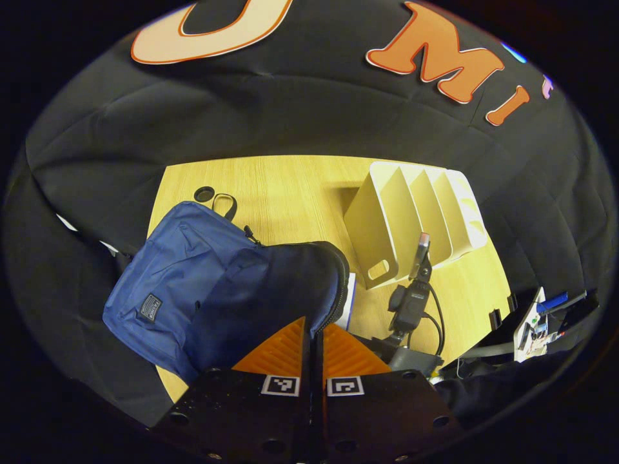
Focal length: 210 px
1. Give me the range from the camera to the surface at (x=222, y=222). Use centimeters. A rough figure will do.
Looks like 34 centimeters.
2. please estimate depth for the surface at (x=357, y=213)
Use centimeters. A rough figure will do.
Roughly 47 centimeters from the viewpoint.
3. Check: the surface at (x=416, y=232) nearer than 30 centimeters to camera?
No
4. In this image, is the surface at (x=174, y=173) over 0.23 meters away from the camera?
Yes
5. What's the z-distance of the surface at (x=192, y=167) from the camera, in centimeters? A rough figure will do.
It's 52 centimeters away.
